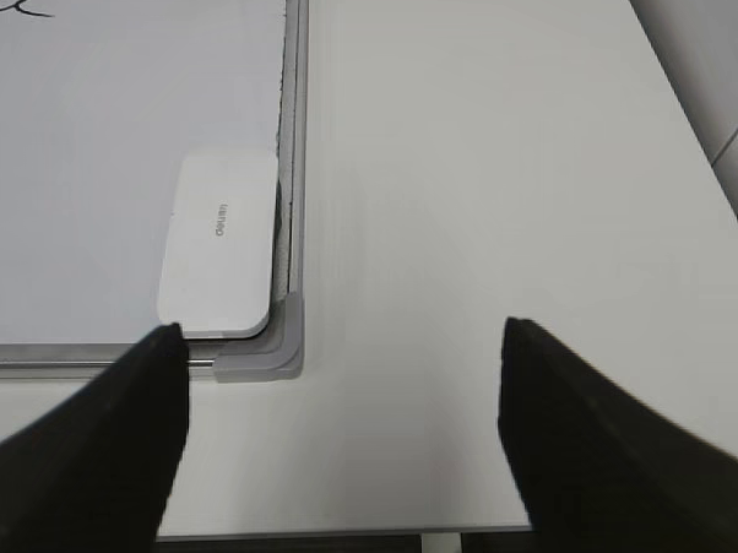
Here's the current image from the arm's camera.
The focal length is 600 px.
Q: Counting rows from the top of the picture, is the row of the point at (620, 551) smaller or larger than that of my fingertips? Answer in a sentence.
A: The row number is larger for the point at (620, 551).
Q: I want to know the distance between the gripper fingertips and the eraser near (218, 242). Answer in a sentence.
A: That's about 0.234 metres.
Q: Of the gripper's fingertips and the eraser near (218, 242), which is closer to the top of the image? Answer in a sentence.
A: The eraser near (218, 242) is nearer the top of the image than the gripper's fingertips.
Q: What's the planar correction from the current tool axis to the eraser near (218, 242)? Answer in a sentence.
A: The gripper should go 0.067 metres to the left and 0.071 metres down.
